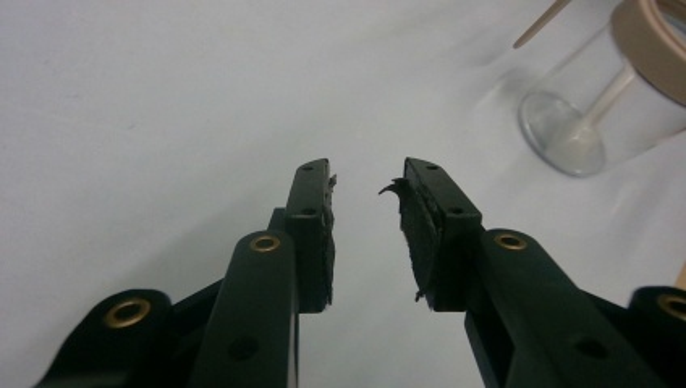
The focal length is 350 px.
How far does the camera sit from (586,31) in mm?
342

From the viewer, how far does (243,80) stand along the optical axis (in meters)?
0.20

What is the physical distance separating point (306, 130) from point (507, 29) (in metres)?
0.22

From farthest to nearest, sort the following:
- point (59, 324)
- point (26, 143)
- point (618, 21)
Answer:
point (618, 21) > point (26, 143) > point (59, 324)

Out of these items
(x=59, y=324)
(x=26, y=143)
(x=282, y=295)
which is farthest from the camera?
(x=26, y=143)

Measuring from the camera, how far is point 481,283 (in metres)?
0.07

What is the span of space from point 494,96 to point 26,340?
294 mm

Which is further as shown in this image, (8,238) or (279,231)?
(8,238)

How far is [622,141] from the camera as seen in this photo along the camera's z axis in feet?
0.70

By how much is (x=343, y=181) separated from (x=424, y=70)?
0.12 meters

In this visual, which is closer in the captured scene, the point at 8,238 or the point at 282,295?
the point at 282,295

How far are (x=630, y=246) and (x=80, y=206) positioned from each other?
0.32 metres

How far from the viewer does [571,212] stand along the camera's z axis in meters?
0.23

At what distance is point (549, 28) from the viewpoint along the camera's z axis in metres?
0.33

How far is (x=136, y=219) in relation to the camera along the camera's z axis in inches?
6.14

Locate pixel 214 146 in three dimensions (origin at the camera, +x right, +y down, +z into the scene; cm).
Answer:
(-6.7, -2.5, 18.2)

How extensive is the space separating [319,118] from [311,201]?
0.13 metres

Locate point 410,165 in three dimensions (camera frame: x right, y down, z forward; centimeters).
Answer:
(2.0, -0.8, 10.4)

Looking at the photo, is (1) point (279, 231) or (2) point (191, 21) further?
(2) point (191, 21)

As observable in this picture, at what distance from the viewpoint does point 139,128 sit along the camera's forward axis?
174 millimetres

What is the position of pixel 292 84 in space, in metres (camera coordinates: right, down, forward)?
(-0.031, -0.067, 0.213)

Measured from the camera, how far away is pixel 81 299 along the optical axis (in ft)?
0.45

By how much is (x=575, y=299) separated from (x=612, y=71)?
0.645 feet
